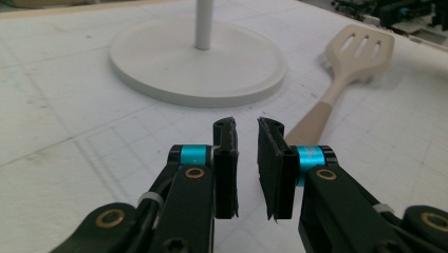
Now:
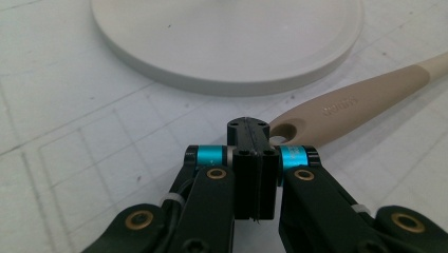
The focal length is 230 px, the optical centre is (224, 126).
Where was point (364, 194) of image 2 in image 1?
hidden
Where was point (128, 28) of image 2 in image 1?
[139, 70]
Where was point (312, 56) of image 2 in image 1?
[258, 84]
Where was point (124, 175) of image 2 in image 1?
[148, 150]
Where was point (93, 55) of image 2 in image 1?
[113, 86]
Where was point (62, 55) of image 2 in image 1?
[91, 86]
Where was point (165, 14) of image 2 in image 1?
[162, 62]
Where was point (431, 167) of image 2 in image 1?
[333, 139]
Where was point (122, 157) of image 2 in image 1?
[145, 141]
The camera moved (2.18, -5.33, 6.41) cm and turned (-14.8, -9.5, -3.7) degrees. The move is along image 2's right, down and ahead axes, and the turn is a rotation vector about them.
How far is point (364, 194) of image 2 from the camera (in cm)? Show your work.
Match in image 1: hidden, so can't triangulate
Estimated depth ~ 11.1 cm
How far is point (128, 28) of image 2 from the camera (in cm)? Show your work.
Match in image 1: (139, 70)
Lens distortion: small
With the camera's turn undone = (139, 70) rotated by (14.8, 9.5, 3.7) degrees = (180, 1)
Parallax in x = 180 - 128 = 52 px
Pixels from centre = 180 - 224 = -44 px
Depth = (focal length * move right - pixels from centre * move ahead) / parallax = (230 * 2.18 - (-44) * 6.41) / 52 = (501.4 - (-282.04)) / 52 = 783.44 / 52 = 15.1 cm
